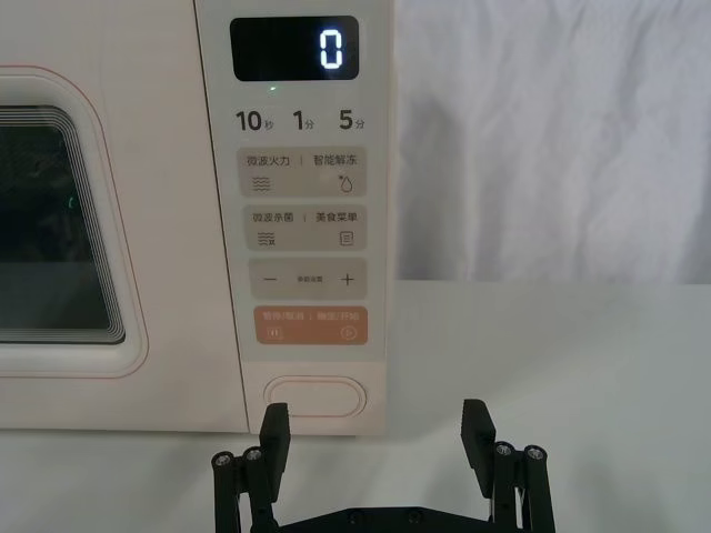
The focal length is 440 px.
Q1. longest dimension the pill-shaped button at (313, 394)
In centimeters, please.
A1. 5.6

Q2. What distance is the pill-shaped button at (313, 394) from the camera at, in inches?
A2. 9.7

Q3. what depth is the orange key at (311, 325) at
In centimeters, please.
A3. 22.8

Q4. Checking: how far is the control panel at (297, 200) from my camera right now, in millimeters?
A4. 203

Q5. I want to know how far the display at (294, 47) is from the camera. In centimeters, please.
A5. 17.9

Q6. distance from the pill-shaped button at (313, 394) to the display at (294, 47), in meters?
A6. 0.175

